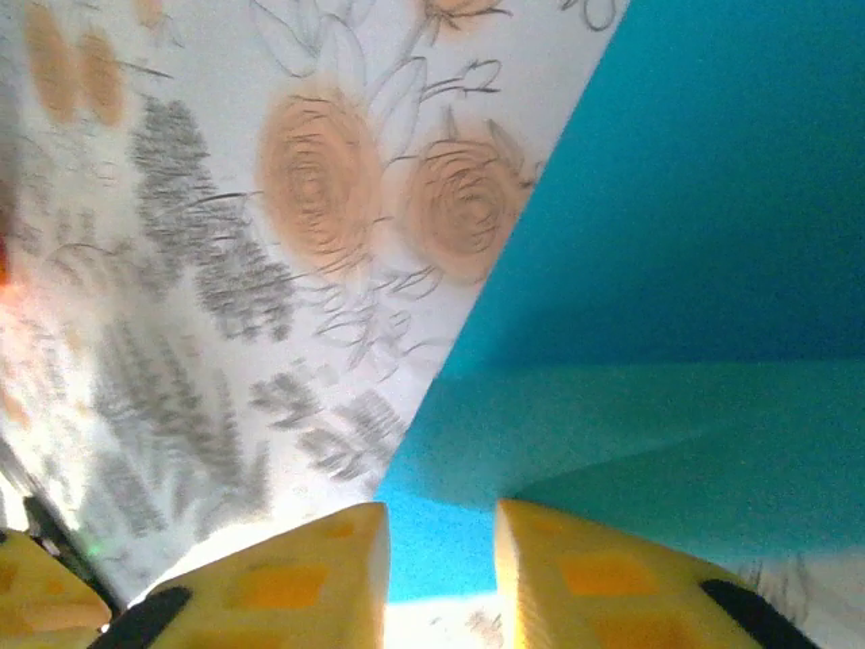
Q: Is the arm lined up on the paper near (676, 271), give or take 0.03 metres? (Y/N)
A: N
